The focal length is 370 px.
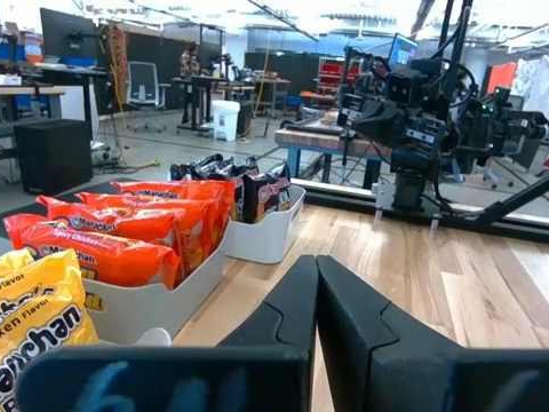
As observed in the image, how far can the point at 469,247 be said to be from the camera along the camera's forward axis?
62.6cm

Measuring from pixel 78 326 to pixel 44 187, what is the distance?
11.405 feet

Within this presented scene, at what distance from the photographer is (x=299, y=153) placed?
1.902m

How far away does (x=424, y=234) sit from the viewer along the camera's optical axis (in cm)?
67.0

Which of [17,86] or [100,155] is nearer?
[17,86]

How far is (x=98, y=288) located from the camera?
29.6 cm

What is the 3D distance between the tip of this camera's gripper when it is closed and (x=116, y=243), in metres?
0.239

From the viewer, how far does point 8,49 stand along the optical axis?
11.584 feet

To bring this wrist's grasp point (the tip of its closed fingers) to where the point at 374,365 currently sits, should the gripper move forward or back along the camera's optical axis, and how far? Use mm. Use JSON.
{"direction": "back", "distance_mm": 51}

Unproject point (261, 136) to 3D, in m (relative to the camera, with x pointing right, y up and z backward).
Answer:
(-0.196, 1.042, -5.615)

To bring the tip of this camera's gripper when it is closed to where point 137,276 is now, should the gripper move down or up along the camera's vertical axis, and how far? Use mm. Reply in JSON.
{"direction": "down", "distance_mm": 36}

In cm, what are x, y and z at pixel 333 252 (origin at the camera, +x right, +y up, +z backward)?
(9.1, -7.1, -56.9)

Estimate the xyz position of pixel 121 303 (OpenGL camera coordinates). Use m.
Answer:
(-0.123, -0.079, -0.300)

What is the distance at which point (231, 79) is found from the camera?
5.311 metres

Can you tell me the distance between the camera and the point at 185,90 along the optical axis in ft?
17.495

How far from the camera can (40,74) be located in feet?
11.883

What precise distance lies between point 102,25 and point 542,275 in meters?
5.235

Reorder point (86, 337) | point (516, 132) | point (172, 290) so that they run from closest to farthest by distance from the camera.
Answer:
point (86, 337), point (172, 290), point (516, 132)

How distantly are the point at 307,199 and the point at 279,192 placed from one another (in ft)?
0.873

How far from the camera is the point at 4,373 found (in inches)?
7.18

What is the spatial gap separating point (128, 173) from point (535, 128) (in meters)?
3.427

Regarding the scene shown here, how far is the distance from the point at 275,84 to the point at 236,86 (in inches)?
22.68

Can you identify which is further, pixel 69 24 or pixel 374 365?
pixel 69 24

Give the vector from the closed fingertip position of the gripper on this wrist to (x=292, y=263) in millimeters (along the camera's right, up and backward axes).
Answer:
(12, -62, -416)

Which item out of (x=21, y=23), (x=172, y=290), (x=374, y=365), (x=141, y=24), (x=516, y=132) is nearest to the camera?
(x=374, y=365)

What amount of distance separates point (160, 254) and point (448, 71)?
576mm

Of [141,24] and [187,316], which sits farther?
[141,24]
